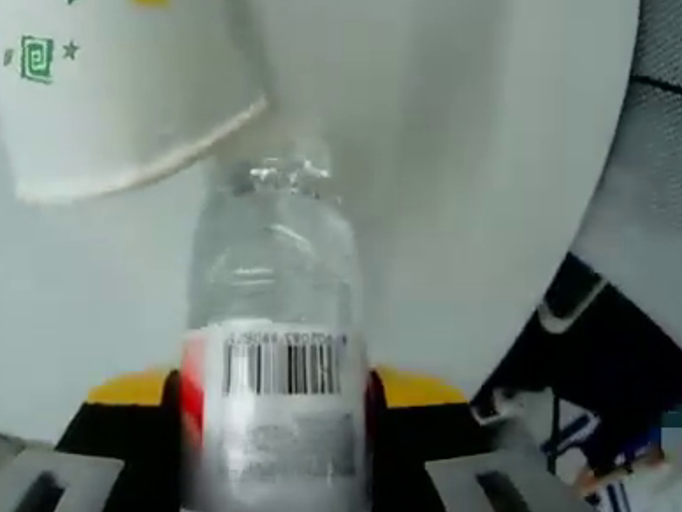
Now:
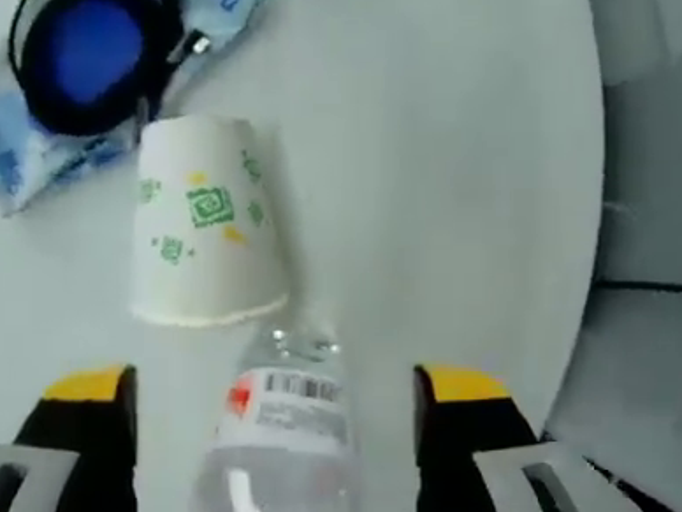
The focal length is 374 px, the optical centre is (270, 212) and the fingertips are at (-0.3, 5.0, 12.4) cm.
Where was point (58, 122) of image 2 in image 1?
out of view
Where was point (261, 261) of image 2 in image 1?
[204, 34]
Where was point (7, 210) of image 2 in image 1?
out of view
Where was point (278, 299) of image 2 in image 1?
[249, 106]
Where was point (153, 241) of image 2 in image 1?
[7, 56]
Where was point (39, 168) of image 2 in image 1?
out of view
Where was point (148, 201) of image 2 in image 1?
out of view
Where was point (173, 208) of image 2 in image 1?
out of view
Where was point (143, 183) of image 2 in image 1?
out of view
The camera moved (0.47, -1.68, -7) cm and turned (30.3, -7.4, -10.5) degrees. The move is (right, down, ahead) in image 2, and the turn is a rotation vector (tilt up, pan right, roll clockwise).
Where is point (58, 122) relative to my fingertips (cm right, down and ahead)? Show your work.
In image 1: out of view, so can't triangulate
Depth by eye ≈ 18.6 cm
Right of the camera ≈ -12.2 cm
Down from the camera ≈ -5.2 cm
From the fingertips = (right, down, depth) - fingertips = (-12.2, -5.2, 18.6) - (-0.3, 5.0, 12.4) = (-11.9, -10.2, 6.2) cm
Would closing now pinch that exact spot? no
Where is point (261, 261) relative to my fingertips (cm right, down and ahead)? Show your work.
In image 1: (204, 34)
Lens distortion: too large to triangulate
Depth by eye ≈ 15.6 cm
Right of the camera = (x - centre x) × depth / focal length = (261 - 270) × 15.6 / 374 = -0.4 cm
Down from the camera = (y - centre y) × depth / focal length = (261 - 212) × 15.6 / 374 = 2.0 cm
From the fingertips = (right, down, depth) - fingertips = (-0.4, 2.0, 15.6) - (-0.3, 5.0, 12.4) = (-0.1, -3.0, 3.2) cm
Would closing now pinch that exact spot? no
